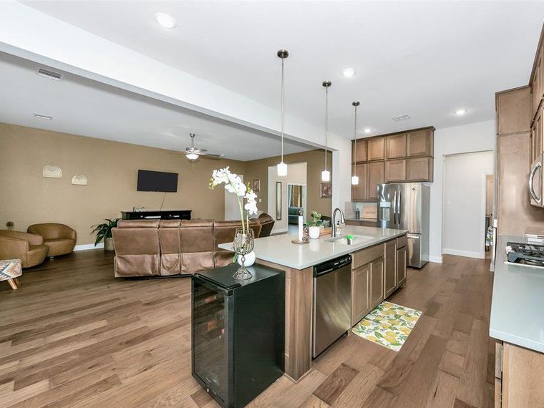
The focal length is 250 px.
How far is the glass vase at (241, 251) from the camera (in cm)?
173.7
